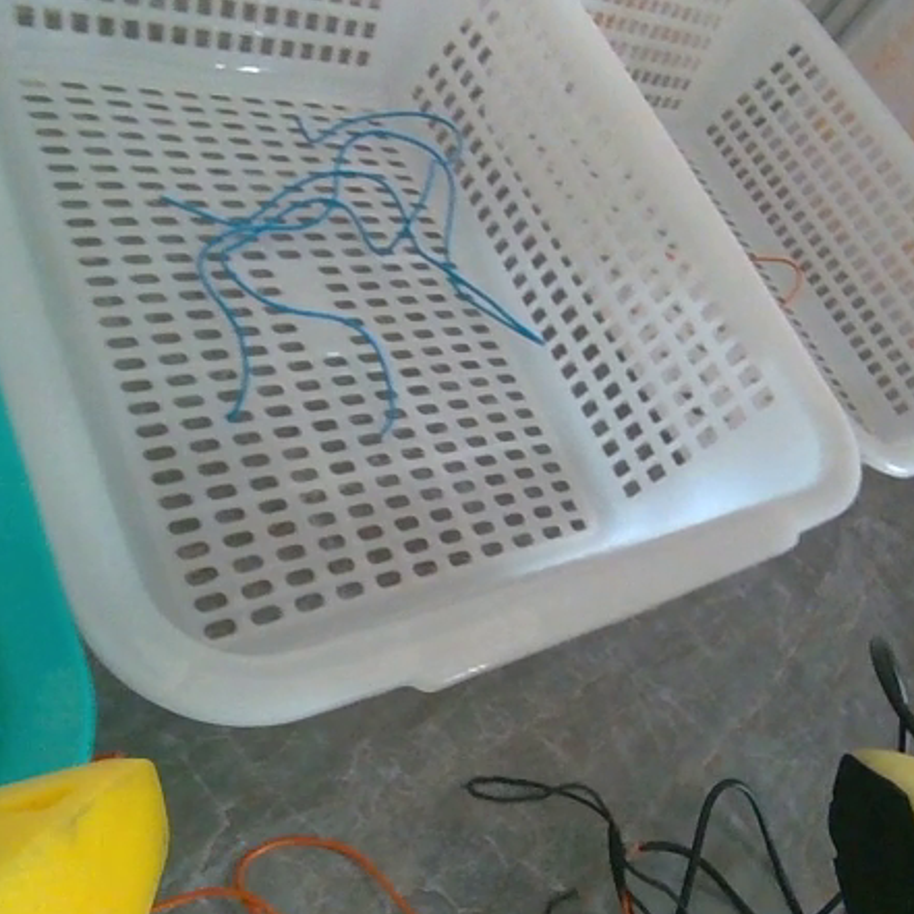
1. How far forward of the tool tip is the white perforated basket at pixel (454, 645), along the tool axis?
3.2 in
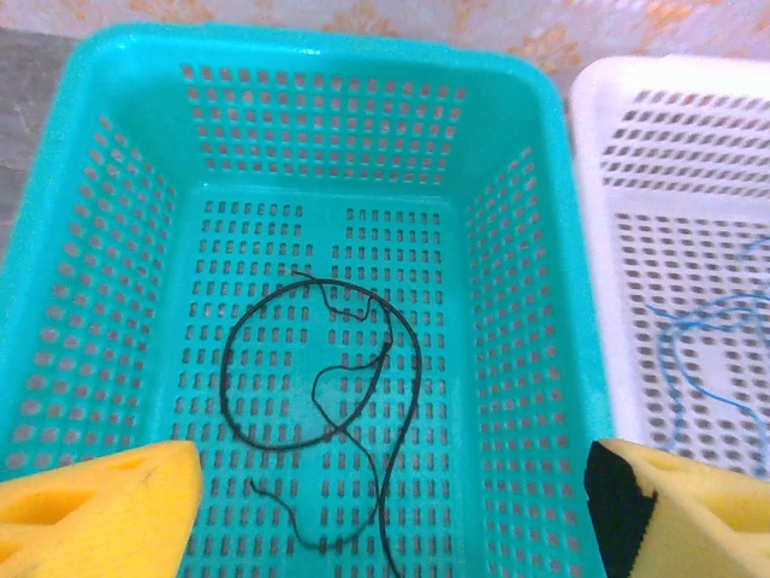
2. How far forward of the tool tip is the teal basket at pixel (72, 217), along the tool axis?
5.7 in
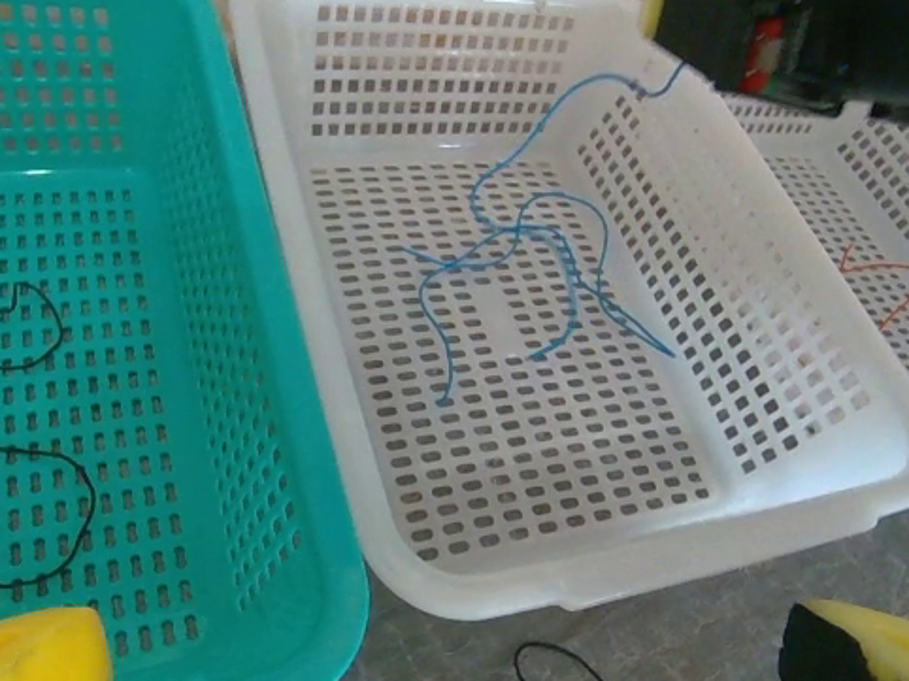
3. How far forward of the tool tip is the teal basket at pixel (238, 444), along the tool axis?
7.3 in
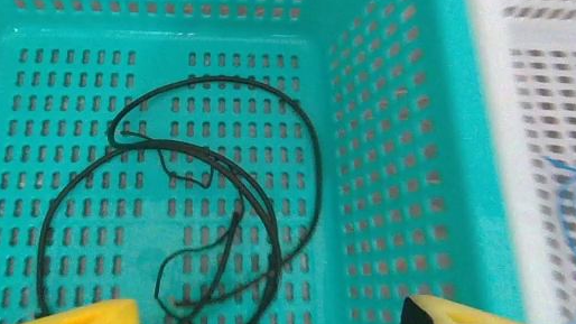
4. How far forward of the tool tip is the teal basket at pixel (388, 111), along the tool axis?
4.8 in
